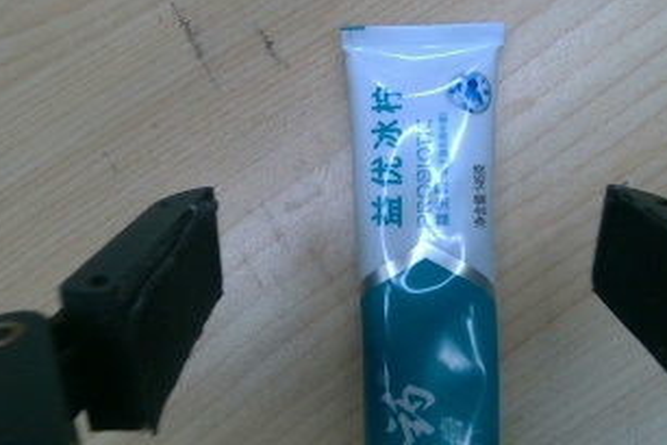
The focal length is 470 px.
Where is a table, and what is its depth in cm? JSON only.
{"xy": [59, 55], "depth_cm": 16.3}
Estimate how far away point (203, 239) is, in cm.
8.7
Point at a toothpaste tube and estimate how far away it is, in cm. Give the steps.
Location: (422, 239)
Edges: (359, 234), (492, 234)
Apparent size = 492 - 359 = 133 px
True size ≈ 3.5 cm
Distance from the camera = focal length × true size / apparent size = 470 × 3.5 / 133 = 12.4 cm
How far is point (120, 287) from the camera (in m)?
0.063
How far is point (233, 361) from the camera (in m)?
0.142
